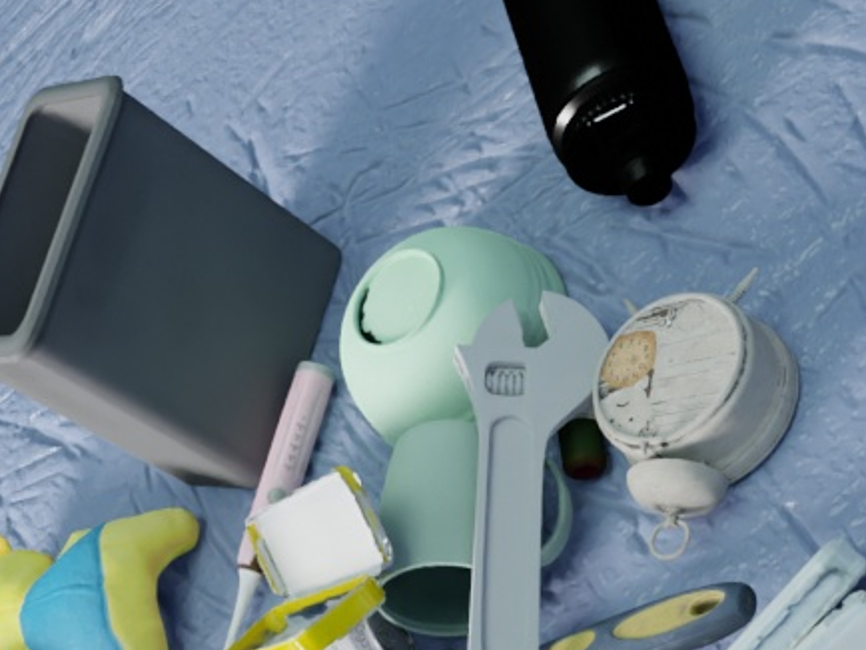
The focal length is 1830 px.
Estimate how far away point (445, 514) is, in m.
0.991
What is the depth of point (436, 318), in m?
1.071
